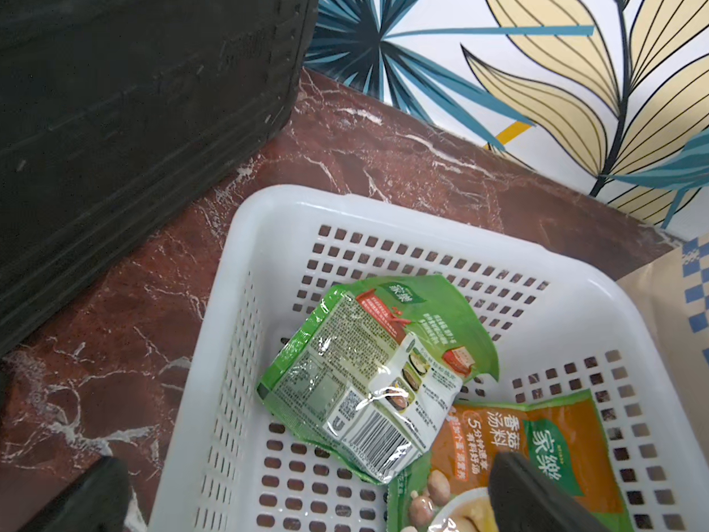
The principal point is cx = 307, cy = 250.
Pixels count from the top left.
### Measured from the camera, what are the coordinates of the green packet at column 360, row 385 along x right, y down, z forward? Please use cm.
(3.4, 8.0, 24.6)

